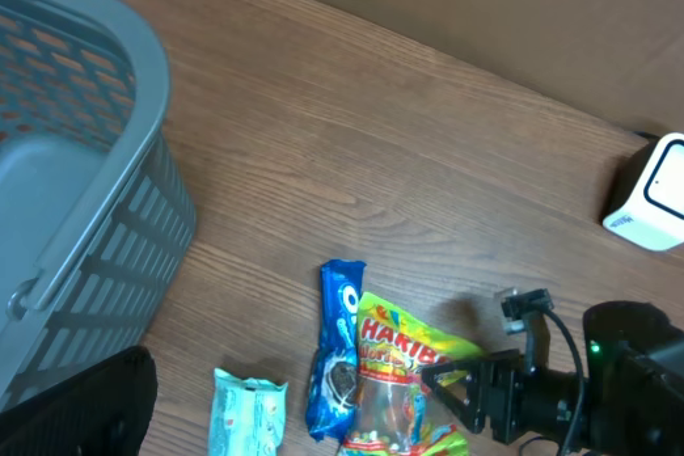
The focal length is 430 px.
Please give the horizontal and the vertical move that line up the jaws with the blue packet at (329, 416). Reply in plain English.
It needs 4.5 centimeters to the left and 29.0 centimeters down.
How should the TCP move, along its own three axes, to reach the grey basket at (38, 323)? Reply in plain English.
Measured from the fingertips in gripper coordinates, the grey basket at (38, 323) lies 16.8 centimeters to the left, 6.6 centimeters down and 9.6 centimeters forward.
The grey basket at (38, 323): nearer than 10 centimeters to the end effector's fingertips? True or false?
False.
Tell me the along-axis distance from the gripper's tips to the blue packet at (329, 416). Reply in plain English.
The blue packet at (329, 416) is 22.6 centimeters ahead.
